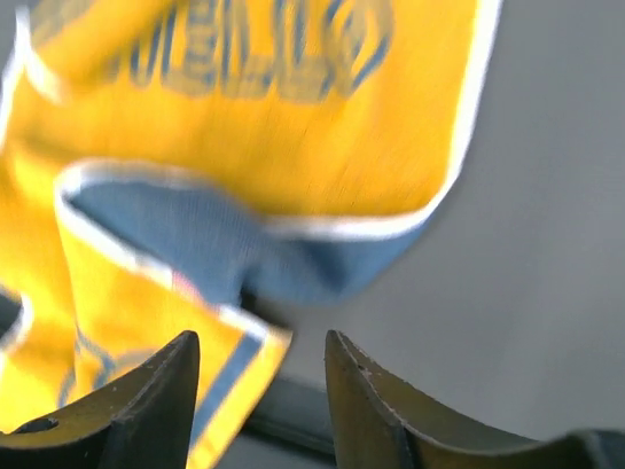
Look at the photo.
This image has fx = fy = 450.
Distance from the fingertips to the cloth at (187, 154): 13 cm.
